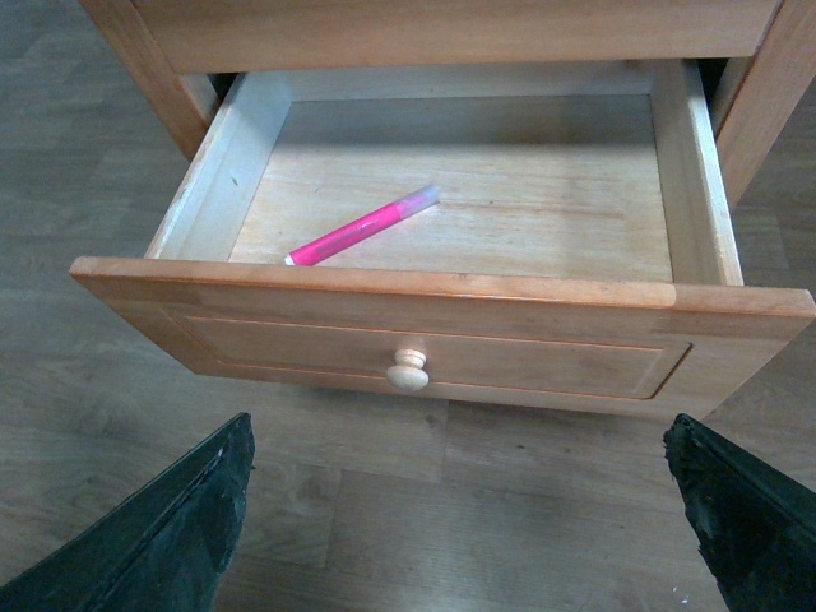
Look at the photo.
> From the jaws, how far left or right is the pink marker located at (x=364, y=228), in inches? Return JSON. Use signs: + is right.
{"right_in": -1.7}
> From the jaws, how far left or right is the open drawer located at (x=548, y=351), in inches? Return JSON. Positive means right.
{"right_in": 2.6}
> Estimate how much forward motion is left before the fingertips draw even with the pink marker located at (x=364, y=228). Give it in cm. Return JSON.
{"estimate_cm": 28.8}
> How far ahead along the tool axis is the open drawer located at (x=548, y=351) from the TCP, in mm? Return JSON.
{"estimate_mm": 146}
